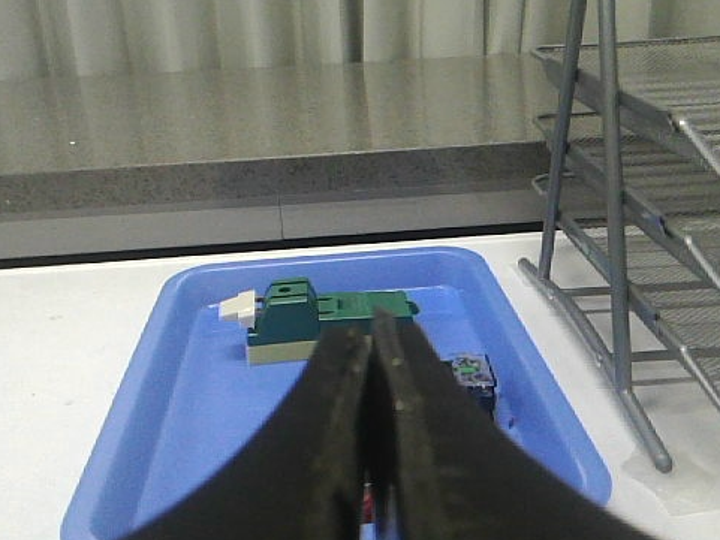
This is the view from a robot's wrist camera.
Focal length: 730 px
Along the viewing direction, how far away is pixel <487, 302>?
54.8 centimetres.
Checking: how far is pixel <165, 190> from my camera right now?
70.3 centimetres.
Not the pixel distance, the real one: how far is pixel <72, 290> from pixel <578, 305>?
43.6 centimetres.
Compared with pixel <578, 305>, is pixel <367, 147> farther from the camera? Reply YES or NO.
YES.
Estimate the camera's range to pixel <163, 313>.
55.5 centimetres.
